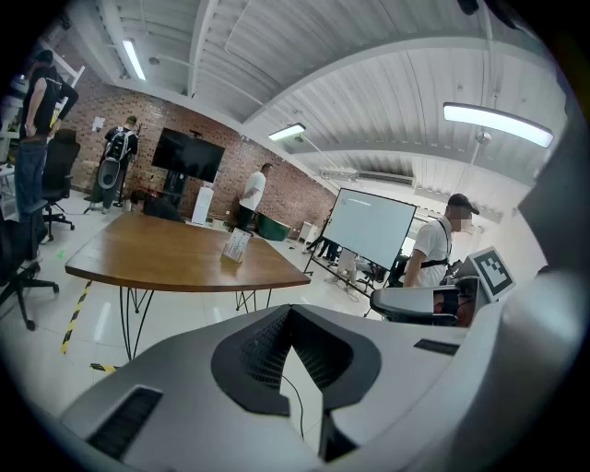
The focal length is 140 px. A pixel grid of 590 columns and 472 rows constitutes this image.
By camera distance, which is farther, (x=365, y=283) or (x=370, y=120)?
(x=365, y=283)

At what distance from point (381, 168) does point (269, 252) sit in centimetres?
368.8

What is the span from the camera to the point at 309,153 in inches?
142.81

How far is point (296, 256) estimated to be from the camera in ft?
11.659

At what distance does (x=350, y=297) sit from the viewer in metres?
2.421

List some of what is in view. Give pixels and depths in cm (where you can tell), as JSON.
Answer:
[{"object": "table", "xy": [157, 253]}, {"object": "card holder", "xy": [237, 243], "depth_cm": 65.1}]

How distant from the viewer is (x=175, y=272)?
372 mm

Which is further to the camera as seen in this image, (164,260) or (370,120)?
(370,120)

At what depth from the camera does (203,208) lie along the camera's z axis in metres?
2.778

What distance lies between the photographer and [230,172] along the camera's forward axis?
10.539 feet

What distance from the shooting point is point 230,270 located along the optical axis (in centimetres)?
54.2

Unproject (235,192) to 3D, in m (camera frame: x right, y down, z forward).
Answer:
(-1.547, -1.098, 3.483)

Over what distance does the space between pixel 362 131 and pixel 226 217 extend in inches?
147.56

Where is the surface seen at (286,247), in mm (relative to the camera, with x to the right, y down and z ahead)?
(-209, 416, 3998)

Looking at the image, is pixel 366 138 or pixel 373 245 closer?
pixel 373 245

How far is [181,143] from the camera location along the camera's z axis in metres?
1.767

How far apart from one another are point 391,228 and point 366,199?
21.97 inches

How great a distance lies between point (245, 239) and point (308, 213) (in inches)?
198.57
